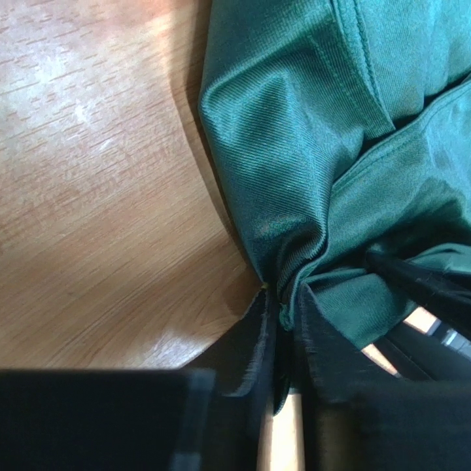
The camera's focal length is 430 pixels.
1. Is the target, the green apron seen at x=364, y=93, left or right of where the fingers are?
Right
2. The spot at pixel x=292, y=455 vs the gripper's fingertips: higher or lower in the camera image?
Lower
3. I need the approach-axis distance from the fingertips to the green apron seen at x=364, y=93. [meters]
0.051 m
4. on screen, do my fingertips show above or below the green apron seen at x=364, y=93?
Below
